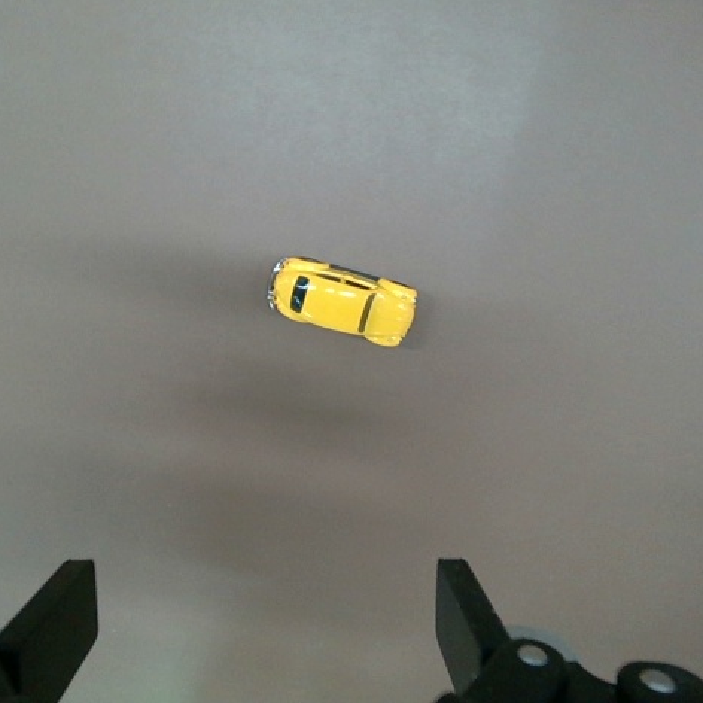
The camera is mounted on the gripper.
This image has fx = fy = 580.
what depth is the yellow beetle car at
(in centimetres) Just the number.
40.9
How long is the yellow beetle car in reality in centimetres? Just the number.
10.8
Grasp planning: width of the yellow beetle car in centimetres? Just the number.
4.7
